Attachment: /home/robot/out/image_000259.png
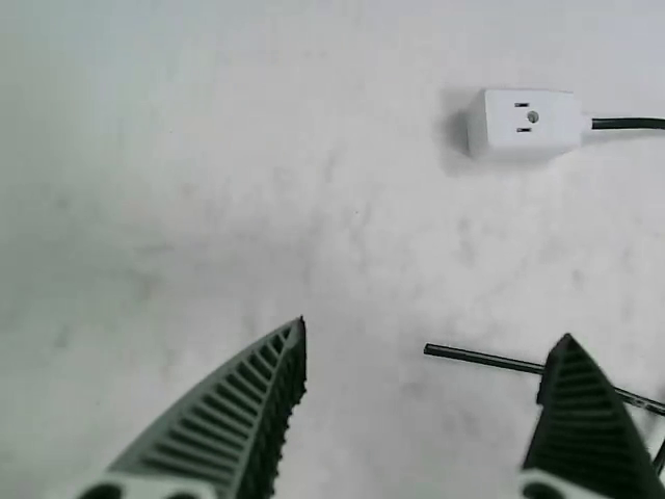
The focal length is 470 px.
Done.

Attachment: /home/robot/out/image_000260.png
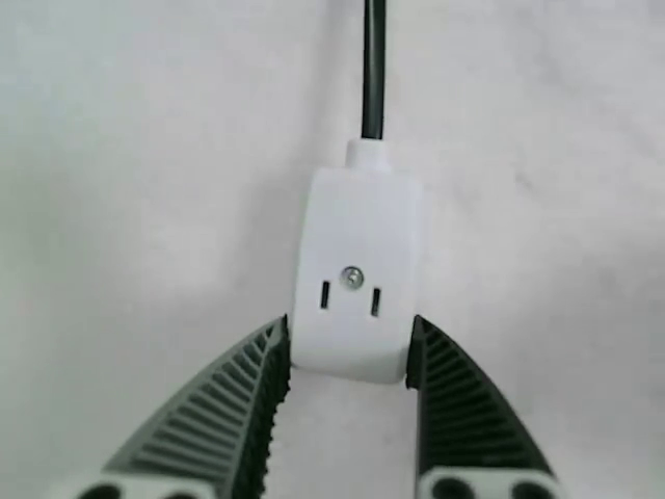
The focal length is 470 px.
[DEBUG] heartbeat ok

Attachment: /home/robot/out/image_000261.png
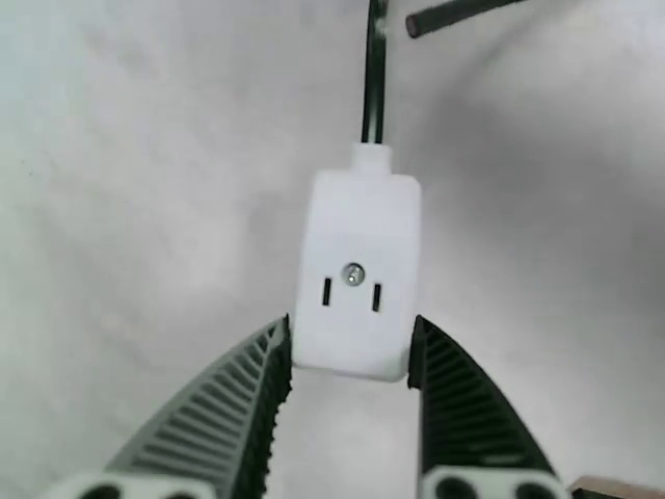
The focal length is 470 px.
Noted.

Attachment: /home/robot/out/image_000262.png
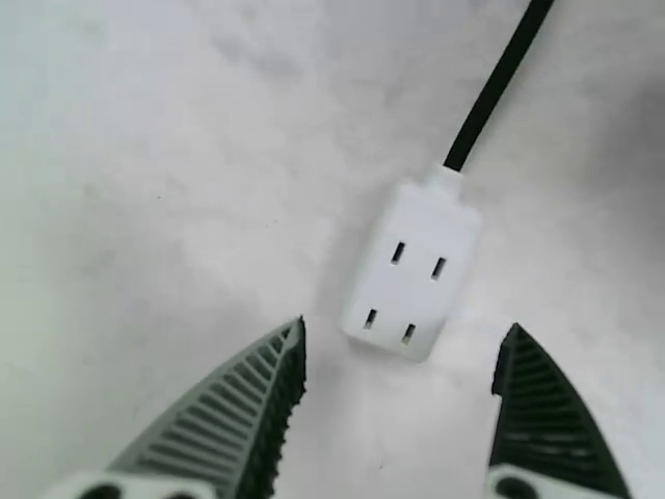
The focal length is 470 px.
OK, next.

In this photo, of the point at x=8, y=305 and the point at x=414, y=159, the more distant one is the point at x=8, y=305.
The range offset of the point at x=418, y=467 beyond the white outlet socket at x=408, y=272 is 2.9 centimetres.
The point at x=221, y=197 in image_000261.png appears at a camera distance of 16.9 centimetres.
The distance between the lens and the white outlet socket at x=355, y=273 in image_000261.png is 10.8 centimetres.
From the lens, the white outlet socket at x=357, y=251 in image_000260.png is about 10.6 centimetres away.
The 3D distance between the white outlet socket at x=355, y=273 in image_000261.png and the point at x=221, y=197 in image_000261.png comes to 8.0 centimetres.
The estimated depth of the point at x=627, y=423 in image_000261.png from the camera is 16.5 centimetres.
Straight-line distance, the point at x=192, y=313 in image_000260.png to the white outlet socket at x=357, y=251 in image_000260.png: 8.4 centimetres.
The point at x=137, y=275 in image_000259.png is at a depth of 21.4 centimetres.
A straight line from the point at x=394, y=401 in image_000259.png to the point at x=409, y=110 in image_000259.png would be 14.3 centimetres long.
